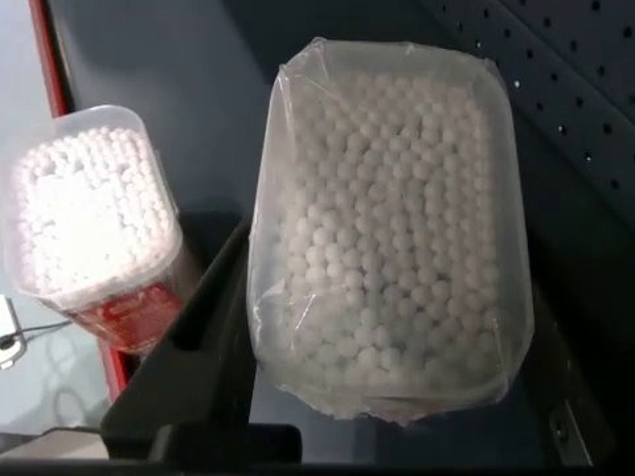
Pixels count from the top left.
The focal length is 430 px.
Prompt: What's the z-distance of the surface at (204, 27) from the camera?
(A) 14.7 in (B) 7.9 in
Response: (A)

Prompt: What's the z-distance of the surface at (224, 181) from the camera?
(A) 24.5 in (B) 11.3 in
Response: (B)

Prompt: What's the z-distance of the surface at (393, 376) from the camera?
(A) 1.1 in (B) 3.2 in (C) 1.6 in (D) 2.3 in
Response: (B)

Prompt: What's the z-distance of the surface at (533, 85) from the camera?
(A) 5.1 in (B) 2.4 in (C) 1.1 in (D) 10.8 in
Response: (D)

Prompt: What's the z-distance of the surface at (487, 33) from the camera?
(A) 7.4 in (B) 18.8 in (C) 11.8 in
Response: (C)

